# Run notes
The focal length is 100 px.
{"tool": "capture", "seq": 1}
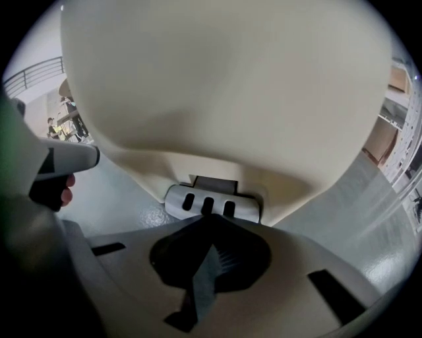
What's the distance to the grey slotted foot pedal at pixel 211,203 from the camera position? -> around 11.8 centimeters
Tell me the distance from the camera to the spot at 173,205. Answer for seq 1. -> around 12.1 centimeters
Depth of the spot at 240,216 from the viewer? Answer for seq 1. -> around 11.2 centimeters
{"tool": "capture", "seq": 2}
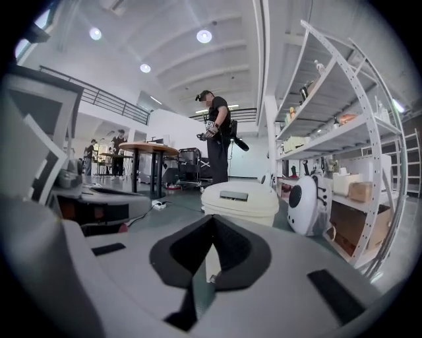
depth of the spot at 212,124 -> around 99.6 centimeters
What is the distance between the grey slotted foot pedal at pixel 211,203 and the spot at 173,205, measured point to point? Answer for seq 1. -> around 5.1 centimeters
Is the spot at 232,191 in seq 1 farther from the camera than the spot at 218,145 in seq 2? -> nope
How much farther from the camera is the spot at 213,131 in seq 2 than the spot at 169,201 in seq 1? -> 88.1 centimeters
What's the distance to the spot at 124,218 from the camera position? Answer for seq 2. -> around 8.6 centimeters
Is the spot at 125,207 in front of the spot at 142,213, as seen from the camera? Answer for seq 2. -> yep
